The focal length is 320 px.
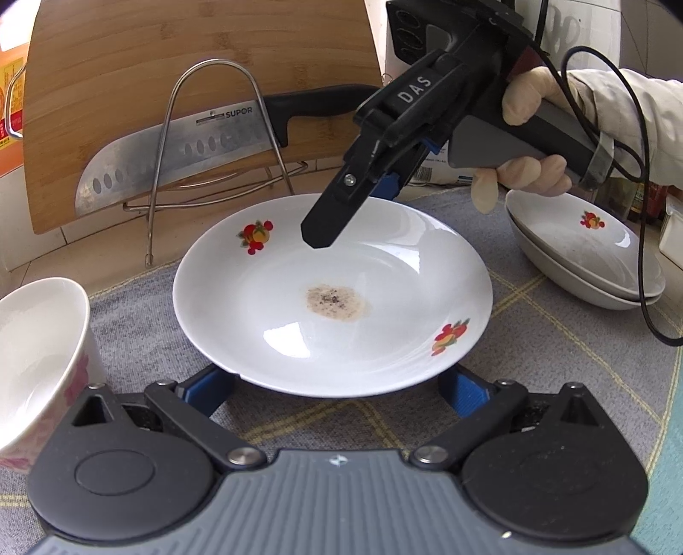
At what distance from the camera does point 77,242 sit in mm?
263

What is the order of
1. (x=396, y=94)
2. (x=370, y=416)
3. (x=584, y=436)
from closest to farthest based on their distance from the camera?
1. (x=584, y=436)
2. (x=396, y=94)
3. (x=370, y=416)

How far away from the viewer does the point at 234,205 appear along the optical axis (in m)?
0.309

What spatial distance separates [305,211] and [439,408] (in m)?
0.175

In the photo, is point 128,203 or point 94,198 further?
point 128,203

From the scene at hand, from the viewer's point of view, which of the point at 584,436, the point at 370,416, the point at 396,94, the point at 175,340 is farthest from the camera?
the point at 175,340

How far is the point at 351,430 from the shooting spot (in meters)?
0.131

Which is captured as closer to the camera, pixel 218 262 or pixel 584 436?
pixel 584 436

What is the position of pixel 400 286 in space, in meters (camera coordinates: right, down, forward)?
(0.041, 0.002, 0.203)

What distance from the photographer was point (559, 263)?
191mm

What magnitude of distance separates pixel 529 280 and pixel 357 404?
17.8cm

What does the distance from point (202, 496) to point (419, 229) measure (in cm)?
21.2

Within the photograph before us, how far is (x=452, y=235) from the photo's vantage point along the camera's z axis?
0.204m

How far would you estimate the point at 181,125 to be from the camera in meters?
0.204

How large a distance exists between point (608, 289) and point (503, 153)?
0.125m

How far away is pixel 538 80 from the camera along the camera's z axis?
12.6cm

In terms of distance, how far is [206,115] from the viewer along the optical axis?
0.688ft

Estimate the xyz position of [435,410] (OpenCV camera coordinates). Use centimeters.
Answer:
(4.7, 6.1, 13.9)

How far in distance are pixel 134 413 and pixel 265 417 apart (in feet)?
0.213

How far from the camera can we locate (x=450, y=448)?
61 mm

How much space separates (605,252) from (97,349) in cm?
43.3

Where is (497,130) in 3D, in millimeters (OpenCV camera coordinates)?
(95, -91, 155)
